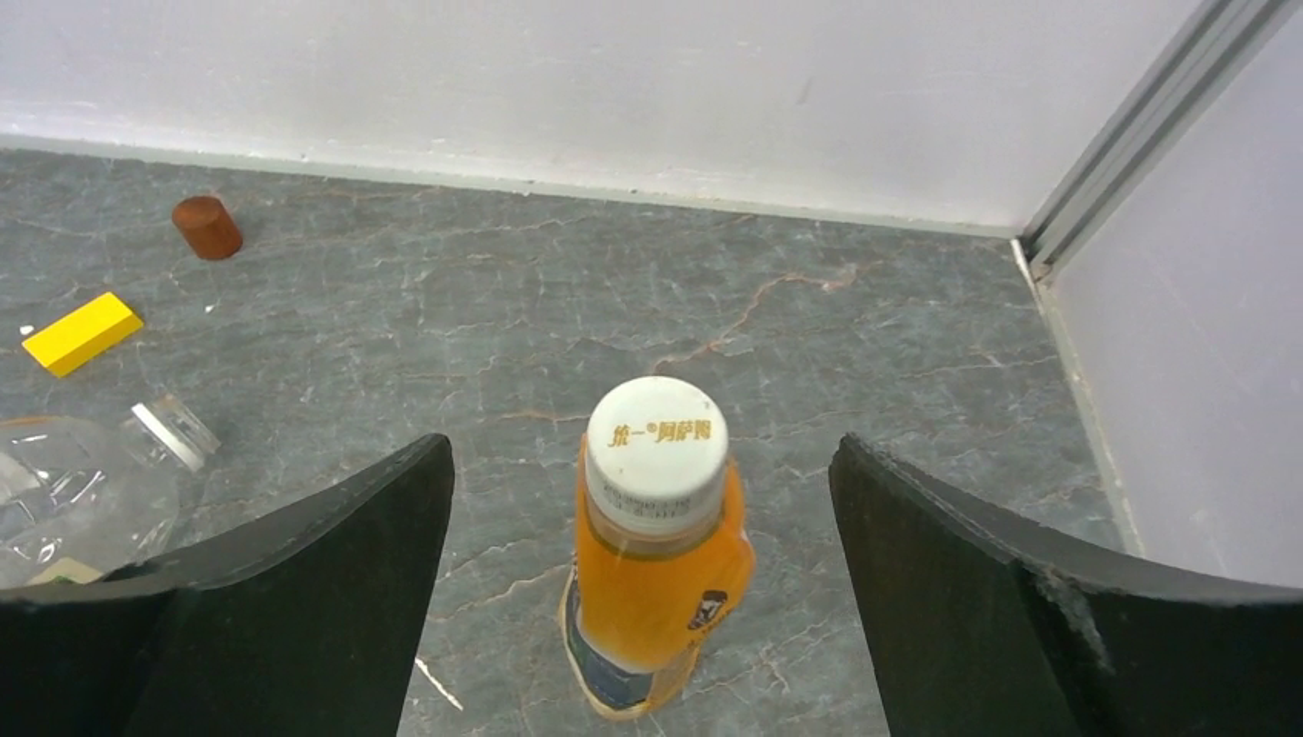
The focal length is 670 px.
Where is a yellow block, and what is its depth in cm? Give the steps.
Pixel: (92, 329)
Endpoints: (69, 313), (96, 355)
Span in pixels = √((96 − 69)² + (355 − 313)²) = 50 px
True span ≈ 2.8 cm
Distance from the camera = focal length × true span ÷ span in pixels = 670 × 2.8 ÷ 50 = 37.5 cm
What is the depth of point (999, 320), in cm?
44.4
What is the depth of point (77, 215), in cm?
43.4
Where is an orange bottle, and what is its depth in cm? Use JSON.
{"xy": [663, 545], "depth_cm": 14.3}
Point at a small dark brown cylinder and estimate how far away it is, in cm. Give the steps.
Pixel: (202, 218)
Endpoints: (186, 241), (228, 213)
Span in pixels = √((228 − 186)² + (241 − 213)²) = 50 px
True span ≈ 3.0 cm
Distance from the camera = focal length × true span ÷ span in pixels = 670 × 3.0 ÷ 50 = 40.2 cm
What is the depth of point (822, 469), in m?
0.374
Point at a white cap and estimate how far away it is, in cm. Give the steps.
Pixel: (658, 430)
Endpoints: (656, 376), (656, 535)
Span in pixels = 535 − 376 = 159 px
True span ≈ 3.3 cm
Distance from the camera = focal length × true span ÷ span in pixels = 670 × 3.3 ÷ 159 = 13.9 cm
